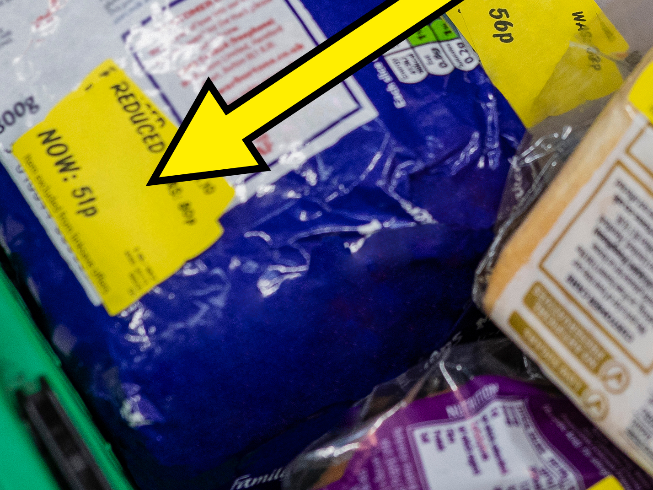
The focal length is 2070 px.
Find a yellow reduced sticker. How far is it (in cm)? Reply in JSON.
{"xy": [114, 191], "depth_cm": 55.8}
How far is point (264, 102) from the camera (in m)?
0.56
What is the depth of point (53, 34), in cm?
56.6
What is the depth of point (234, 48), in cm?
56.1
